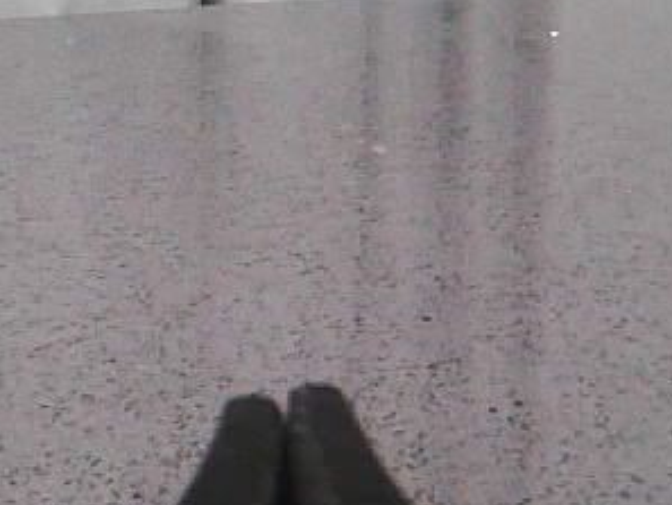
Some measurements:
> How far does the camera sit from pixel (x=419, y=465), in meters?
0.275 meters
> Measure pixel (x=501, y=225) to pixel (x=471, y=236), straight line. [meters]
0.014 meters
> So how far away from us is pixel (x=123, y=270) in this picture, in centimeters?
37.2 centimeters
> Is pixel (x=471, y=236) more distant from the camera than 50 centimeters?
no
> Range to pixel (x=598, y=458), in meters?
0.276 meters
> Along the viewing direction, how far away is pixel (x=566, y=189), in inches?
16.6 inches
